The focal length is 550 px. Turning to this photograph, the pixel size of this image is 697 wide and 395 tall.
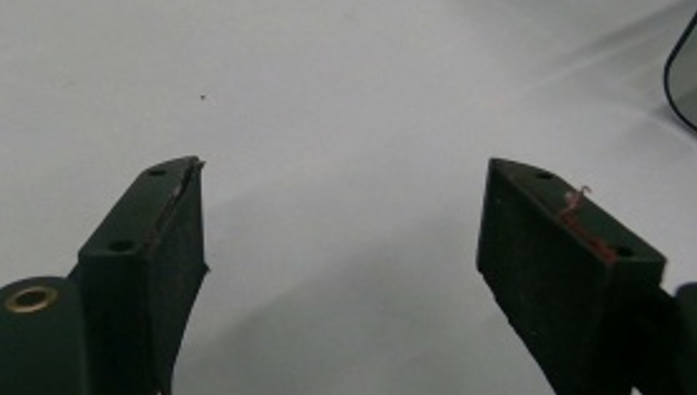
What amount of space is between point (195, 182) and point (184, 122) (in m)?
0.066

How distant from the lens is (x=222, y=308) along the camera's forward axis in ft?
0.393

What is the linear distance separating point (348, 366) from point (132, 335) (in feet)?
0.187

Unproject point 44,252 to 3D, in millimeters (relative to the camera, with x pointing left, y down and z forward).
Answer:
(73, 13, 124)

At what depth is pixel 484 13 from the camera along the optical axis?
0.611ft

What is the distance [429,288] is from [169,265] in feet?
0.219

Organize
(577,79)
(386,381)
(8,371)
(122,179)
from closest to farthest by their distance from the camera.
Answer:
1. (8,371)
2. (386,381)
3. (122,179)
4. (577,79)

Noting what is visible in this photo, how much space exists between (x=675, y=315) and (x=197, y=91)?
130mm

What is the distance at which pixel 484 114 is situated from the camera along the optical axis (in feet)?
0.520

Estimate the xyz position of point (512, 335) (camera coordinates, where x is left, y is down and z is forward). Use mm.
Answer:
(-34, 29, 121)

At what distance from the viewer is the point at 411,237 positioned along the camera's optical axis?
13.3 cm

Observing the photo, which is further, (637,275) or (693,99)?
(693,99)

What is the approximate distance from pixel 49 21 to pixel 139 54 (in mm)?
39

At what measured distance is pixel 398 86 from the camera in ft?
0.537

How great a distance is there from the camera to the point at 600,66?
0.566 ft

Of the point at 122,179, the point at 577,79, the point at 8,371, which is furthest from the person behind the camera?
the point at 577,79

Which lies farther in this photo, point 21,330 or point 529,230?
point 529,230

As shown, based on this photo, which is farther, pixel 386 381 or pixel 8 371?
pixel 386 381

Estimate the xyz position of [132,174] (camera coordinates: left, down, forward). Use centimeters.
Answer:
(5.7, -0.6, 13.9)

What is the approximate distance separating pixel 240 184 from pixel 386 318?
0.050m

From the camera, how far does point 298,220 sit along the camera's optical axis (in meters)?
0.134

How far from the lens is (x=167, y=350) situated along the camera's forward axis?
0.075 meters

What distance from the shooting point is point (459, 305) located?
12.4cm
